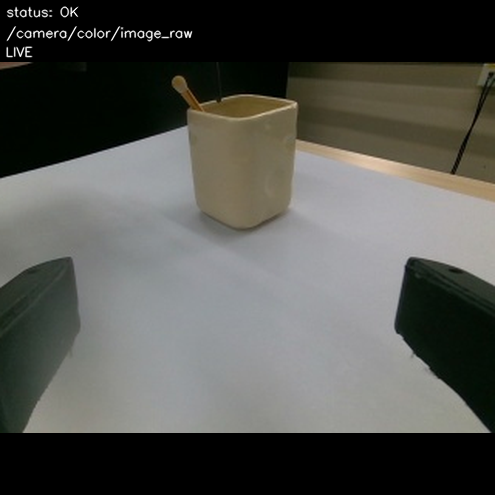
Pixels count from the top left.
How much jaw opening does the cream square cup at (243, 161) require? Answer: Approximately 9.6cm.
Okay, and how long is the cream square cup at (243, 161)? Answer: Around 13.9cm long.
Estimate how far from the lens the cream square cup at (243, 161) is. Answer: Approximately 28.7cm.
